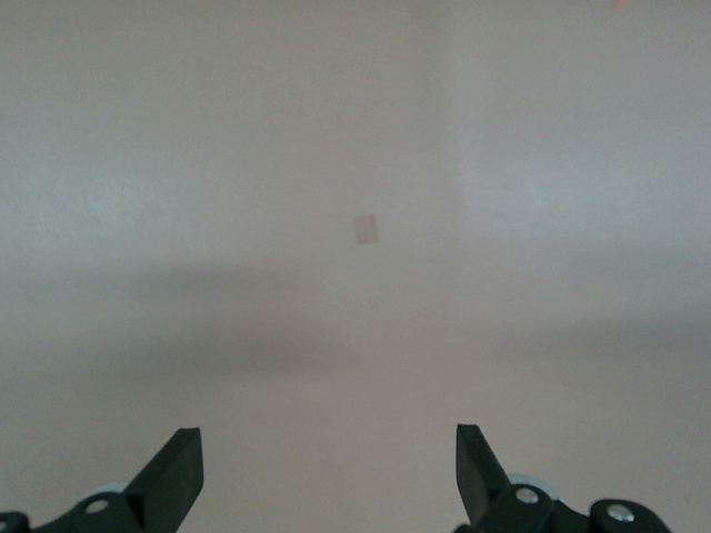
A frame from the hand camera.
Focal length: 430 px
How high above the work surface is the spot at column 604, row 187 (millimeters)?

Roughly 0 millimeters.

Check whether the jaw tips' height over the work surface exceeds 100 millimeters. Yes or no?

Yes.

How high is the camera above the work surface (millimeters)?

Roughly 451 millimeters.

